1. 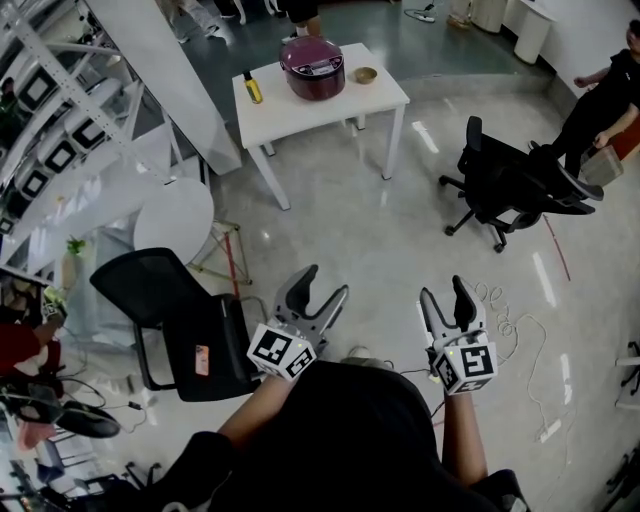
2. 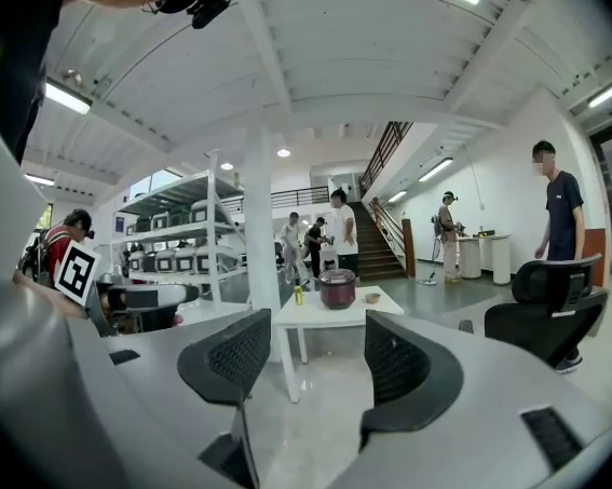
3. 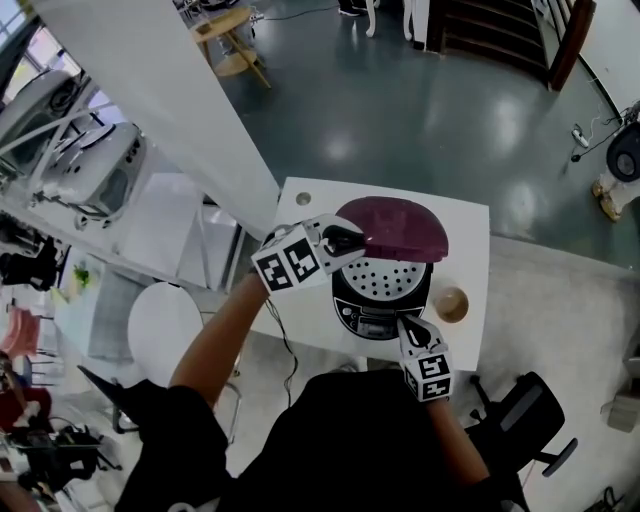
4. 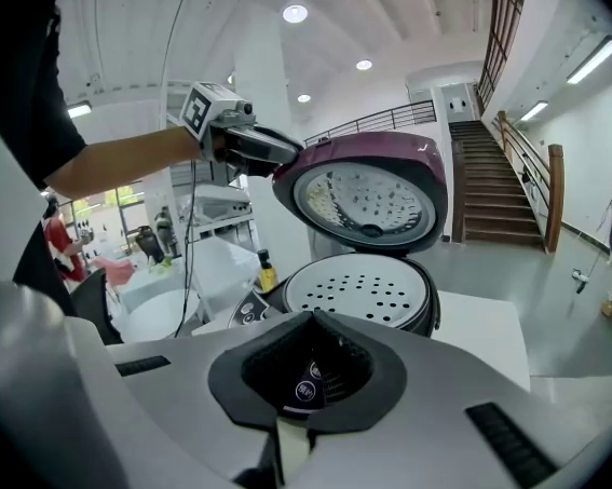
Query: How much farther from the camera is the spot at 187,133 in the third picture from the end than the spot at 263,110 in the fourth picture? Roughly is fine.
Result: 1.0 m
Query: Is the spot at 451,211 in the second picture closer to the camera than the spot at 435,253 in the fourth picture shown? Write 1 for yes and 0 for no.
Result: 0
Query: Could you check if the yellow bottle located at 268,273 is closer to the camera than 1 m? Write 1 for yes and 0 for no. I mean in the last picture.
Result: 1
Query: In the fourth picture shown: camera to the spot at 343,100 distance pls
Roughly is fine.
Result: 5.3 m
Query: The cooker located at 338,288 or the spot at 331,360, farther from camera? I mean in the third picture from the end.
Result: the spot at 331,360
